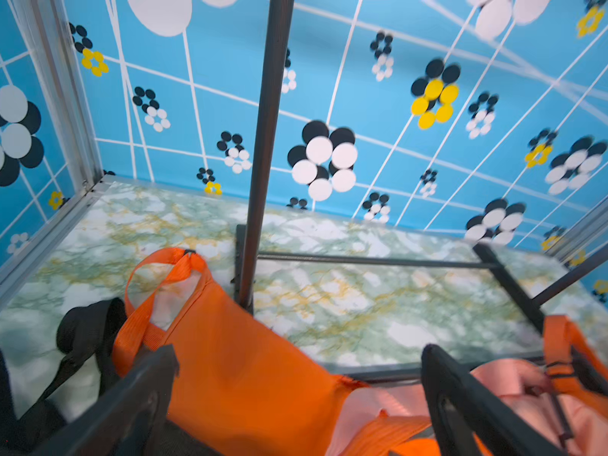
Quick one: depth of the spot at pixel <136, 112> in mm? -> 441 millimetres
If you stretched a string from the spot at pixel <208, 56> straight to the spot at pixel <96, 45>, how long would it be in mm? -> 170 millimetres
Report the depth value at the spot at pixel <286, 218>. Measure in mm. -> 543 millimetres
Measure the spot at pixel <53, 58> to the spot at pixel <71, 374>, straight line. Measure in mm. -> 415 millimetres
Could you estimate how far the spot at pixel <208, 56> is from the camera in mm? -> 401 millimetres
